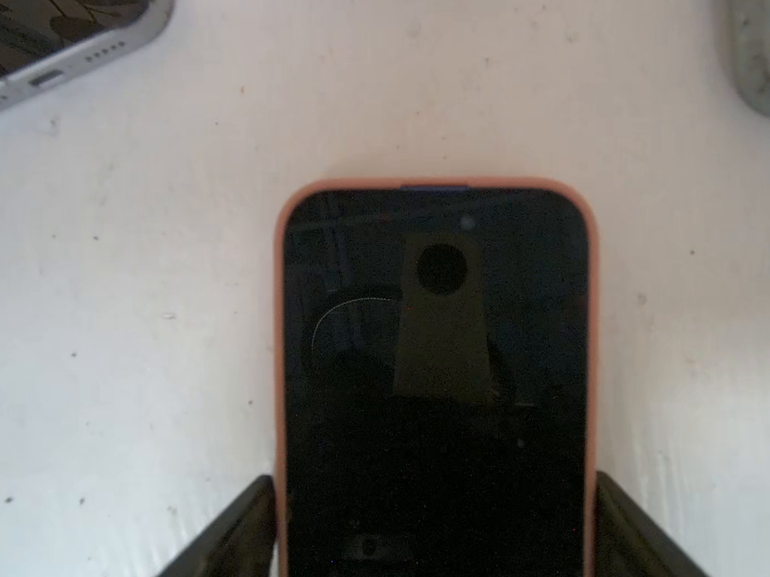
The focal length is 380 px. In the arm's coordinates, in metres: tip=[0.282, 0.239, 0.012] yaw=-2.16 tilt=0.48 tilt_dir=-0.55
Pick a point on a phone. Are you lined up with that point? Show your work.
Phone: at (436, 420)
Where the gripper would land: (427, 497)
Gap right in the image ≈ 0.003 m
Gap up in the image ≈ 0.021 m
Image right, in the arm's axes = (cos(yaw), sin(yaw)) = (cos(-2.16), sin(-2.16)) = (-0.556, -0.831)
Image up, in the arm's axes = (-sin(yaw), cos(yaw)) = (0.831, -0.556)
Move = gap right * image right + gap up * image up = 0.003 * (-0.556, -0.831) + 0.021 * (0.831, -0.556) = (0.016, -0.014) m
New position = tip + move = (0.282, 0.239) + (0.016, -0.014) = (0.298, 0.225) m
Distance to move = sqrt(0.016^2 + (-0.014)^2) = 0.021 m
Lined up (within 0.02 m)? 0.021 >= 0.02, so no
